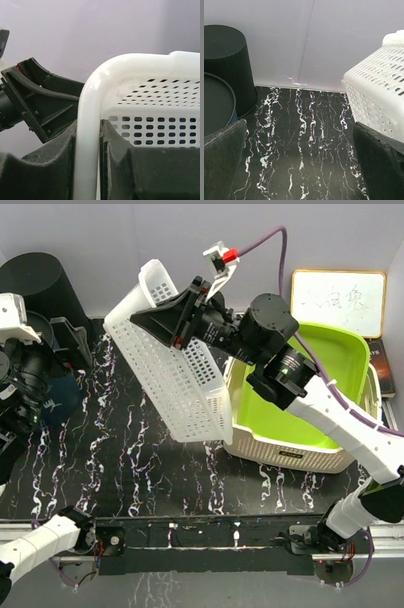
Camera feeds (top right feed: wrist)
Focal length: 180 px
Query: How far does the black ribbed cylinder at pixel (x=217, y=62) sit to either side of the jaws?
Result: left by 231 millimeters
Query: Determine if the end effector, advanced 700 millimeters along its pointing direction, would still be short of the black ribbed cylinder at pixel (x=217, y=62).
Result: nope
